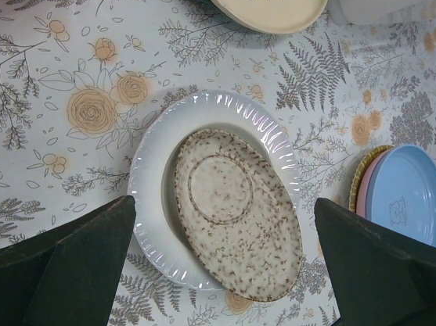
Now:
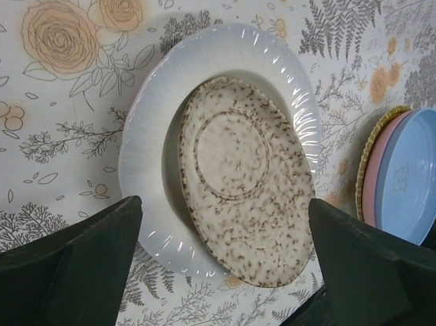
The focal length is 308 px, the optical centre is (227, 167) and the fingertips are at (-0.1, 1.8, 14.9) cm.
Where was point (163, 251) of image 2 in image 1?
[164, 264]
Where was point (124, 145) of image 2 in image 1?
[132, 178]
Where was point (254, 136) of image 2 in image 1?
[239, 173]
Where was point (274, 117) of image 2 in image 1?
[253, 157]
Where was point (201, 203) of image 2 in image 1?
[195, 226]
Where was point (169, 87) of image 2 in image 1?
[164, 137]
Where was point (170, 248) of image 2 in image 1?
[169, 261]
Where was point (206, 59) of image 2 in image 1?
[192, 116]
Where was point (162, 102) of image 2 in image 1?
[159, 147]
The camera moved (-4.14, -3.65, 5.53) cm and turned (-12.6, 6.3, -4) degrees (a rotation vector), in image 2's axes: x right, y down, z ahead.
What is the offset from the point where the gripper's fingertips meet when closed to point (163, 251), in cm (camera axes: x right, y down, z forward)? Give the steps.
In image 1: (164, 264)
Lens distortion: small
Without the rotation = (164, 264) rotated by (12.6, -6.3, 4) degrees = (127, 189)
Disparity in y = 189 - 251 = -62 px
Pixels from centre = 189 - 167 = 22 px
Depth = (focal length × move down - pixels from centre × move ahead) / disparity = (308 × (-3.65) - 22 × 5.53) / (-62) = (-1124.2 - 121.66) / (-62) = -1245.86 / (-62) = 20.1 cm
Right of the camera = (x - centre x) × depth / focal length = (163 - 227) × 20.1 / 308 = -4.2 cm
Down from the camera = (y - centre y) × depth / focal length = (251 - 167) × 20.1 / 308 = 5.5 cm
From the fingertips = (right, down, depth) - fingertips = (-4.2, 5.5, 20.1) - (-0.1, 1.8, 14.9) = (-4.1, 3.7, 5.2) cm
Between the fingers? no
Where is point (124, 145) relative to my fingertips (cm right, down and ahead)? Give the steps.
In image 1: (132, 178)
Lens distortion: small
Without the rotation = (132, 178) rotated by (12.6, -6.3, 4) degrees = (93, 100)
Disparity in y = 100 - 145 = -45 px
Pixels from centre = 100 - 167 = -67 px
Depth = (focal length × move down - pixels from centre × move ahead) / disparity = (308 × (-3.65) - (-67) × 5.53) / (-45) = (-1124.2 - (-370.51)) / (-45) = -753.69 / (-45) = 16.7 cm
Right of the camera = (x - centre x) × depth / focal length = (124 - 227) × 16.7 / 308 = -5.6 cm
Down from the camera = (y - centre y) × depth / focal length = (145 - 167) × 16.7 / 308 = -1.2 cm
From the fingertips = (right, down, depth) - fingertips = (-5.6, -1.2, 16.7) - (-0.1, 1.8, 14.9) = (-5.5, -3.0, 1.8) cm
Between the fingers? no
